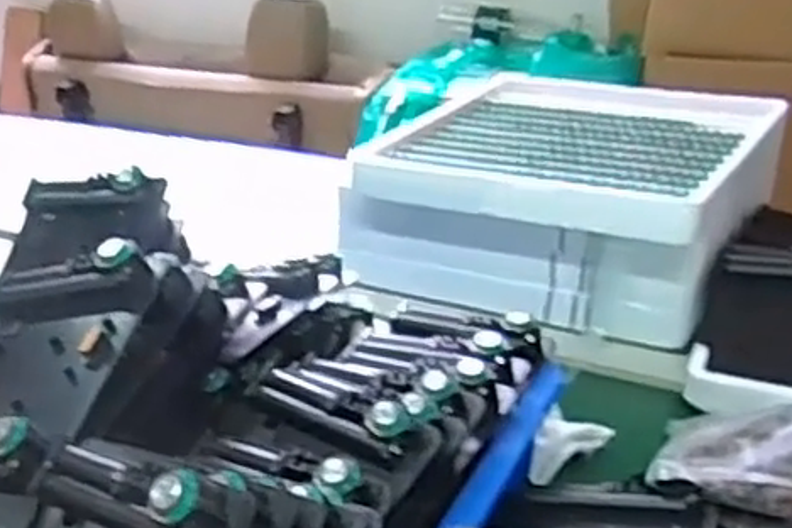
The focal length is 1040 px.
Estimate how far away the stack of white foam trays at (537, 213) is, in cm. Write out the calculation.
Edge pixels: (347, 158), (769, 199)
Actual size: about 38.0 cm
Apparent size = sqrt((769 - 347)^2 + (199 - 158)^2) = 424 px
Distance = focal length * actual size / apparent size = 1040 * 38.0 / 424 = 93.2 cm
